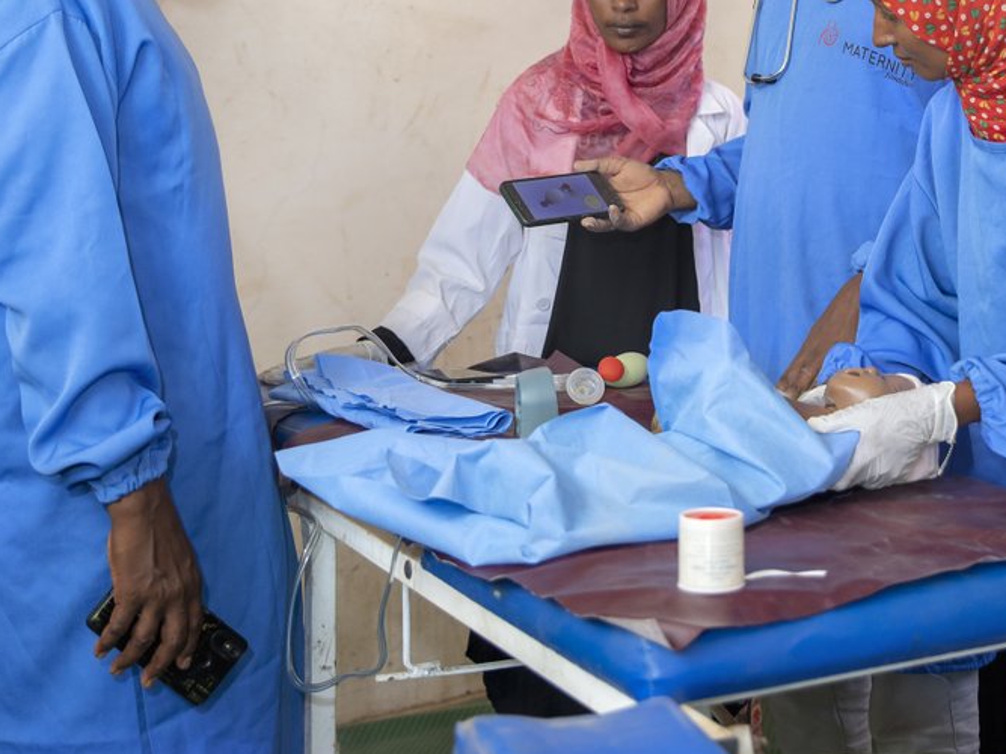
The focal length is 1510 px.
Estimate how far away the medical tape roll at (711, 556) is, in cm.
115.2
